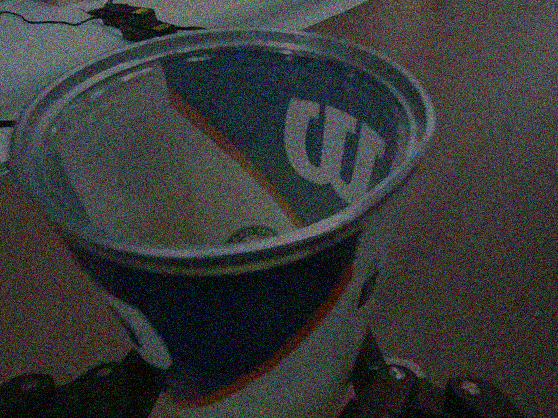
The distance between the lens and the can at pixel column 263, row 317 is 7.4 cm.
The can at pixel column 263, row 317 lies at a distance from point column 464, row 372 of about 21.0 cm.
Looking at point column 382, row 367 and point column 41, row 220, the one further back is point column 41, row 220.
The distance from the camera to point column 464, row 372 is 22.5 cm.
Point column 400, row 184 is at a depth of 7.8 cm.
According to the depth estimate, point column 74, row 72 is 10.4 cm from the camera.
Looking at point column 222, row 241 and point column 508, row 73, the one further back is point column 508, row 73.
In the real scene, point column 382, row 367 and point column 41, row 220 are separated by 33.0 cm, point to point.
